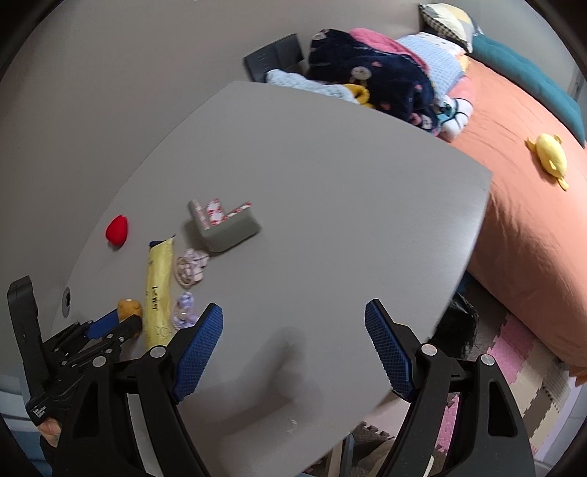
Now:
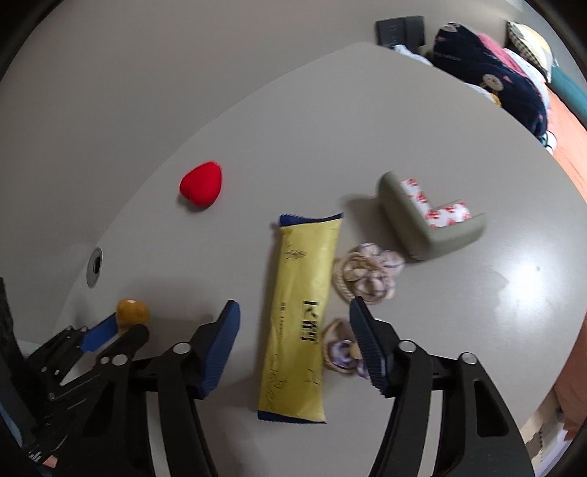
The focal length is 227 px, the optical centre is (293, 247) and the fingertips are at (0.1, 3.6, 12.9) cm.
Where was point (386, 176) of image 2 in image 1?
[189, 204]
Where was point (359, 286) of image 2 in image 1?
[183, 275]
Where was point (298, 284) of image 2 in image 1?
[151, 278]
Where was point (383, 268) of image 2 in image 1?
[192, 261]
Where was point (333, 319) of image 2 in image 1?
[176, 299]
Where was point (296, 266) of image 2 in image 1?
[150, 269]
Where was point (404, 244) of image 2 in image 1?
[205, 244]
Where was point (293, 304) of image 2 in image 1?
[150, 290]
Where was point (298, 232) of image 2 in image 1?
[152, 250]
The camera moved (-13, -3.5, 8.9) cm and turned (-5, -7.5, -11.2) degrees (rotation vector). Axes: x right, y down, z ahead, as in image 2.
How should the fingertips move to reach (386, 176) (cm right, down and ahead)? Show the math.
In image 1: (189, 204)
Lens distortion: too large to triangulate
Depth by eye: about 13.5 cm
Right of the camera: about 6.1 cm
Down from the camera: about -4.7 cm
Offset = (right, down, depth) - fingertips = (6.1, -4.7, 13.5) - (0.1, 3.6, 12.9) = (6.0, -8.3, 0.6) cm
If I closed now, would that point be between the fingertips? no
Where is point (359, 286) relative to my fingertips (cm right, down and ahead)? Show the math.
In image 1: (183, 275)
Lens distortion: too large to triangulate
Depth by eye: about 13.9 cm
Right of the camera: about 4.2 cm
Down from the camera: about 2.5 cm
Offset = (right, down, depth) - fingertips = (4.2, 2.5, 13.9) - (0.1, 3.6, 12.9) = (4.1, -1.1, 1.0) cm
If I closed now, would that point be between the fingertips? maybe
